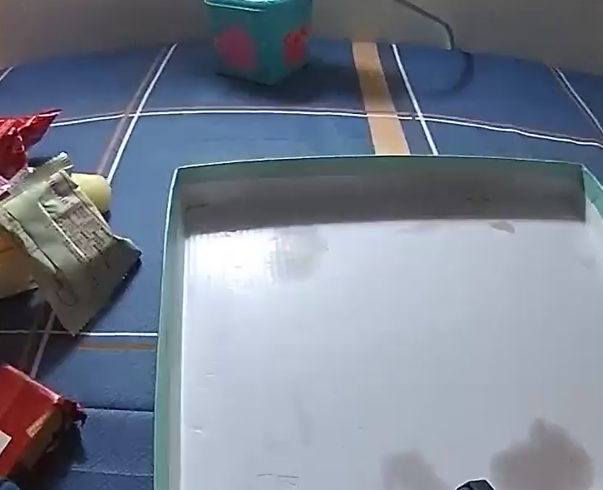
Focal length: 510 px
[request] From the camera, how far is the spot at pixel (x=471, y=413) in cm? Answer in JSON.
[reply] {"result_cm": 23.3}
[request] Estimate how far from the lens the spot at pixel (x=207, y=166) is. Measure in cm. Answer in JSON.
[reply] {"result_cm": 31.2}
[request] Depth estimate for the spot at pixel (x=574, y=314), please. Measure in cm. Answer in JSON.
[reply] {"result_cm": 28.0}
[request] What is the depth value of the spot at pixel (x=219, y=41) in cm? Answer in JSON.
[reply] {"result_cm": 44.3}
